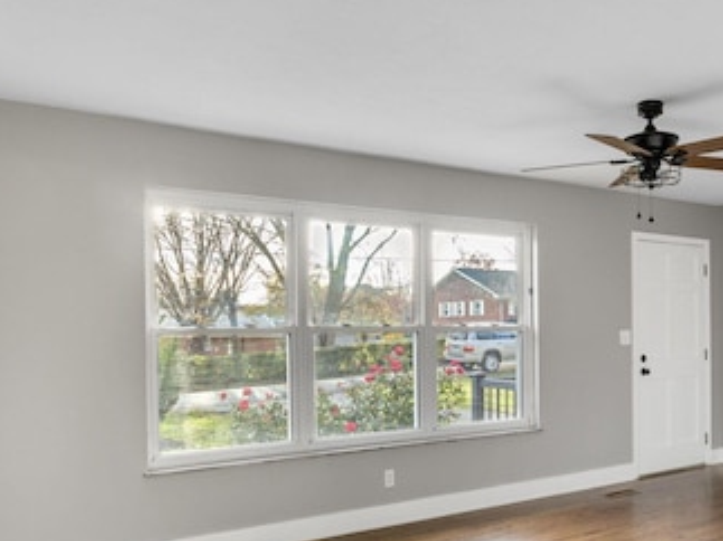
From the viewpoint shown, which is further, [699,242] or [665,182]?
[699,242]

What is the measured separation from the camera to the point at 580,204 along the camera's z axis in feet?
19.1

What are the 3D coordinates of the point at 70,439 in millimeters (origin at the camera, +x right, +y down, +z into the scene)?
(-1479, 890, 4070)

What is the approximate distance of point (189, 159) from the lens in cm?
448

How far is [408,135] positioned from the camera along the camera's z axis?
4471mm

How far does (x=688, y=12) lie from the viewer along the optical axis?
8.60 ft

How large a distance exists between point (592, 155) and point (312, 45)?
2.37m

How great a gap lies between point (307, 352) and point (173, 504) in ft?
3.83

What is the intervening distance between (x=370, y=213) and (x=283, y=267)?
703 millimetres

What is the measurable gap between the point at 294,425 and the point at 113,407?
104cm

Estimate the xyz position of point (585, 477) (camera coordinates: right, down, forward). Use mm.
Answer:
(1785, 1654, 5608)

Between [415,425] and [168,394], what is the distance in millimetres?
1656

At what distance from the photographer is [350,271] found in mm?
4969

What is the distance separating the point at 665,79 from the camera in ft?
10.8

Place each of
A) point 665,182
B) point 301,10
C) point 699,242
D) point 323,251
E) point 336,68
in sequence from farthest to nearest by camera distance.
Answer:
point 699,242
point 323,251
point 665,182
point 336,68
point 301,10

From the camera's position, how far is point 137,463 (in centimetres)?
420

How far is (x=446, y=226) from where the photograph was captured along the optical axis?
530cm

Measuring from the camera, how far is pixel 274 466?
14.8 feet

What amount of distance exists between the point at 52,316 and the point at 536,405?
328 centimetres

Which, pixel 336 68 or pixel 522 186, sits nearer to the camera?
pixel 336 68

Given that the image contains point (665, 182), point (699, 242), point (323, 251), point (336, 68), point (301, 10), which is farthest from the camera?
point (699, 242)

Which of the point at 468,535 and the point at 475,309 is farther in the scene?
the point at 475,309

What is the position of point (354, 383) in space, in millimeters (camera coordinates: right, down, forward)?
(-30, 753, 4918)
